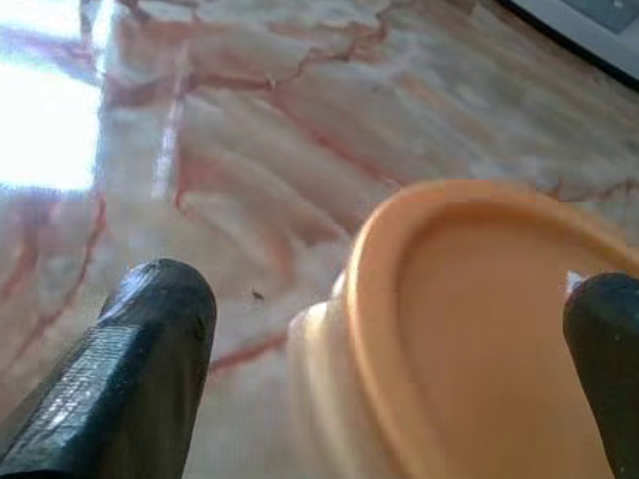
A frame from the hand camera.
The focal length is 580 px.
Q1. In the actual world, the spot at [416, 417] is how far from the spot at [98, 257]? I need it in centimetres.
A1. About 11.3 cm.

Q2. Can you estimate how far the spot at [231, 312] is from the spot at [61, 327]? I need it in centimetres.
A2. About 4.6 cm.

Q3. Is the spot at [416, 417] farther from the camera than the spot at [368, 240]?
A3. No.

